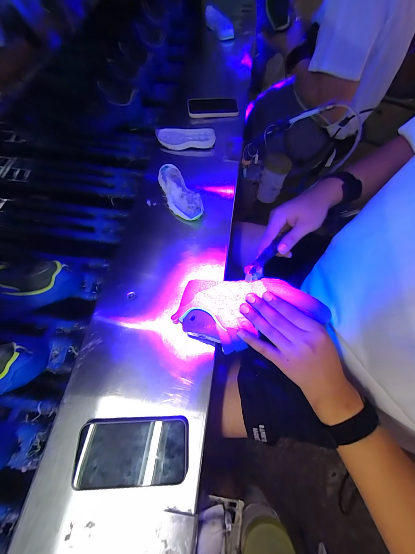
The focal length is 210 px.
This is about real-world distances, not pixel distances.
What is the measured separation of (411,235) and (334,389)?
213 millimetres

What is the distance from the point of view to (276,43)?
57.6 centimetres

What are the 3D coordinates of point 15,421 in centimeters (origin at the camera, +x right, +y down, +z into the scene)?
(-33.3, 24.7, 39.6)

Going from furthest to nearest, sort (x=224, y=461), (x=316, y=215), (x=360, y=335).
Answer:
(x=224, y=461) → (x=316, y=215) → (x=360, y=335)

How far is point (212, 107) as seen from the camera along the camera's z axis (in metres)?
0.653

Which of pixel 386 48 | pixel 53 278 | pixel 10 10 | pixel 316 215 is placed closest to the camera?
pixel 316 215

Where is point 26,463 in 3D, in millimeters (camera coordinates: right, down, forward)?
(-294, 301, 375)

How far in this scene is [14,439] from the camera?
15.03 inches

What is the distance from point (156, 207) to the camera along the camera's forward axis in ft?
1.688

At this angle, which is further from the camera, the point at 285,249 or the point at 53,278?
the point at 53,278

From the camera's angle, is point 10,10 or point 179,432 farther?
point 10,10

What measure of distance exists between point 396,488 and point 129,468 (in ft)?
1.105

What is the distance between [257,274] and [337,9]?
581 millimetres

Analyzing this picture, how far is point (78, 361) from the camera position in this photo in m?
0.392

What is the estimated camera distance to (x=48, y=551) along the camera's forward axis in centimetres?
31.5

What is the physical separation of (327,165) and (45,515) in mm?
1117

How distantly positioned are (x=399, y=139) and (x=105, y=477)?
0.693 m

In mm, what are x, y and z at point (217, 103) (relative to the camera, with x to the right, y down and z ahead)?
(35, -572, 653)

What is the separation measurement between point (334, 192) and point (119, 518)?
58.5cm

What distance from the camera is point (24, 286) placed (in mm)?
399

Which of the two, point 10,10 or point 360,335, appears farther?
point 10,10

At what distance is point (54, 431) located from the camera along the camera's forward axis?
1.169 ft

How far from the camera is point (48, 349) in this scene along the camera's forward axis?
435 millimetres
